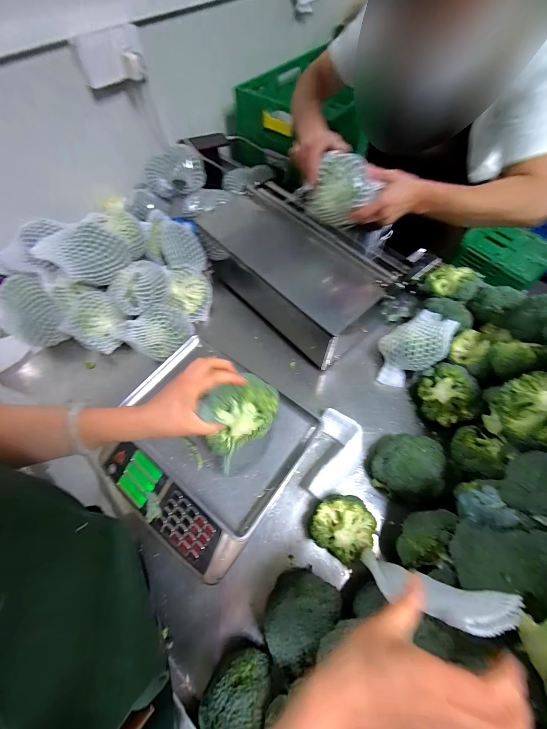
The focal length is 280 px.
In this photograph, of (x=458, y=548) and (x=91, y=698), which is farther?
(x=458, y=548)

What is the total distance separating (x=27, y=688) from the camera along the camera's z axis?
0.15 m

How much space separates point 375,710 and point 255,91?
4.277 feet

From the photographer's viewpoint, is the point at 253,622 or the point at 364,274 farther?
the point at 364,274

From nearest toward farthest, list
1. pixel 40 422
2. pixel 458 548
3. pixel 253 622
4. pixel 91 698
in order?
pixel 91 698 → pixel 40 422 → pixel 458 548 → pixel 253 622

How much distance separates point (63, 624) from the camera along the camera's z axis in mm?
186

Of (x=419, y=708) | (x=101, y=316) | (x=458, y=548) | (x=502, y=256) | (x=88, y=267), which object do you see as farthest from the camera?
(x=502, y=256)

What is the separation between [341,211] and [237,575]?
726mm

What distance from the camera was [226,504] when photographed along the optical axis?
456 mm

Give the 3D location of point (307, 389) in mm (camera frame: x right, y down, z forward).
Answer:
(82, 61, 675)

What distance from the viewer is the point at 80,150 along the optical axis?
77.2 cm

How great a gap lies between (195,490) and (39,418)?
0.815 feet

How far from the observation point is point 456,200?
1.711 feet

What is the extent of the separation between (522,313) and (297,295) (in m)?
0.49

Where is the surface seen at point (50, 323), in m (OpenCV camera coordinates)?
(-0.522, -0.097, 0.646)

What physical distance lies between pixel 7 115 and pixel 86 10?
1.070 feet

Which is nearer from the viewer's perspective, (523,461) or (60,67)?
(523,461)

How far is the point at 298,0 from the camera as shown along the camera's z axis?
87.5cm

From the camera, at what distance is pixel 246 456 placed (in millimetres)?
494

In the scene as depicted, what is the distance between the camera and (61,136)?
2.448ft

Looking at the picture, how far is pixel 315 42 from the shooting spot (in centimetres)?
97.7

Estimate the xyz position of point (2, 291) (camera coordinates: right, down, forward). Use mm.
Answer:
(-623, -167, 634)

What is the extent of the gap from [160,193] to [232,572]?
967 mm
